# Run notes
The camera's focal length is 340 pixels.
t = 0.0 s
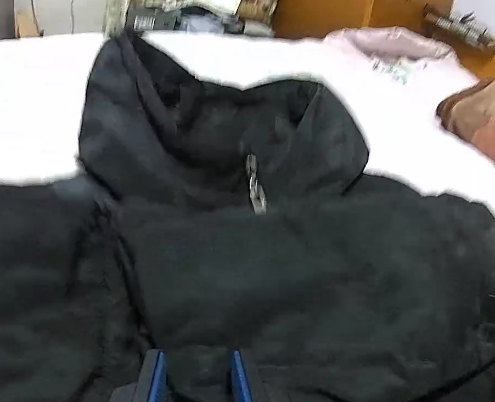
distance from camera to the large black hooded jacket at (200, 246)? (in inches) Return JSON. {"result_in": 6.1}
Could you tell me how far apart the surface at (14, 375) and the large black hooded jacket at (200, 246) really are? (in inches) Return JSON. {"result_in": 3.9}
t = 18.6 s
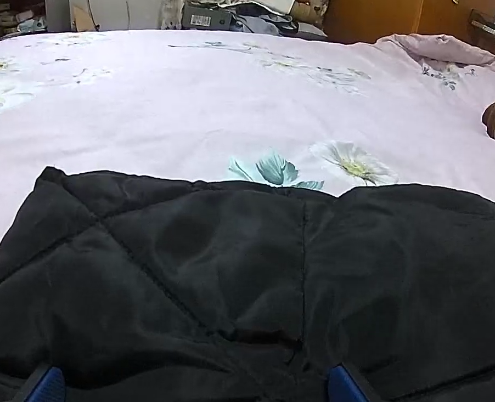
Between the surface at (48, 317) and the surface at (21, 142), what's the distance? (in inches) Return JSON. {"result_in": 10.8}
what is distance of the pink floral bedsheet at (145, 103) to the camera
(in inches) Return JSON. {"result_in": 15.9}
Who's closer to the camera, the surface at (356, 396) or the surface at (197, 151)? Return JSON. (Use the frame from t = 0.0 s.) {"result": "surface at (356, 396)"}
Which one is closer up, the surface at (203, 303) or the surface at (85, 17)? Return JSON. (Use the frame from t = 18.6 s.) {"result": "surface at (203, 303)"}
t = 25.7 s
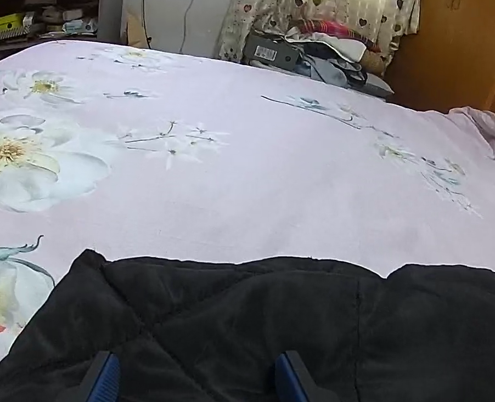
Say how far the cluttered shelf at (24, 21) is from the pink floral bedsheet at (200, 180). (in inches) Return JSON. {"result_in": 51.8}
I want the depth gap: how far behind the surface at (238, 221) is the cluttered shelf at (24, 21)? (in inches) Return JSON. {"result_in": 29.2}
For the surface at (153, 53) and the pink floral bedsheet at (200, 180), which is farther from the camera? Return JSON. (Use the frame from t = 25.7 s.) {"result": "surface at (153, 53)"}
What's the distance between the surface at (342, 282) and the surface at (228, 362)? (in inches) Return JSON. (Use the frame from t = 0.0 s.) {"result_in": 2.9}
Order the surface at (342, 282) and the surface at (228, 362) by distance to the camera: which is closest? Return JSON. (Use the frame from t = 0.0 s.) {"result": "surface at (228, 362)"}
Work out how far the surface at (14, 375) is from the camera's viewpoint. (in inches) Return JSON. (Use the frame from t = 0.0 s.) {"result_in": 3.5}
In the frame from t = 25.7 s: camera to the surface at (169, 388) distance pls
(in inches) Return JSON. {"result_in": 4.4}
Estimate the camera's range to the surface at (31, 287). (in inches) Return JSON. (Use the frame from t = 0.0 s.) {"result_in": 4.6}
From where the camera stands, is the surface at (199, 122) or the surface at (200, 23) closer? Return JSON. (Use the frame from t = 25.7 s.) {"result": "surface at (199, 122)"}
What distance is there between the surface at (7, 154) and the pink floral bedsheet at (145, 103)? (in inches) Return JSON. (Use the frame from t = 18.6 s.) {"result_in": 7.3}
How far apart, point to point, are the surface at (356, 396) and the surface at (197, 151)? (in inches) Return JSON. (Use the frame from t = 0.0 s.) {"result_in": 8.0}
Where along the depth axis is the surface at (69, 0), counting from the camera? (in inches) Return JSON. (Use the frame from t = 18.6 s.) {"result_in": 54.3}
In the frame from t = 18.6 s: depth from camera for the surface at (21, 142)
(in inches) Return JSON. {"result_in": 11.5}
